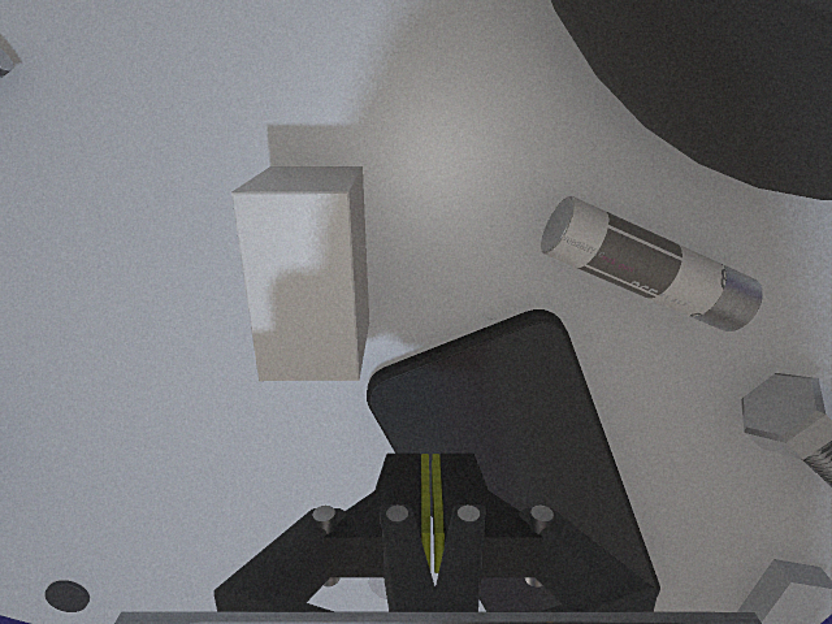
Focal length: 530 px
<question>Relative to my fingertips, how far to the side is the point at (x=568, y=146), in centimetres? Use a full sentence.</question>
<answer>To line the gripper up with the point at (x=568, y=146), it needs to move 4.1 cm to the right.</answer>
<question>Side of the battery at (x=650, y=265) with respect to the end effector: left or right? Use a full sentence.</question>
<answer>Compared with the jaws, the battery at (x=650, y=265) is off to the right.</answer>
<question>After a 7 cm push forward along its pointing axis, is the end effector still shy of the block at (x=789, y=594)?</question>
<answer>nope</answer>
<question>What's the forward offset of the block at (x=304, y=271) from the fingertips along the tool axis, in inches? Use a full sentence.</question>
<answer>Projected onto the approach axis, the distance from the fingertips to the block at (x=304, y=271) comes to 0.6 in.</answer>
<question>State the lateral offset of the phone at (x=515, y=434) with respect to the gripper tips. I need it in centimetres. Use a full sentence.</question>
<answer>The horizontal offset in the image from the tool tip to the phone at (x=515, y=434) is 3.1 cm to the right.</answer>
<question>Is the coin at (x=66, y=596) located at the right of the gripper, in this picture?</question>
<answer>nope</answer>
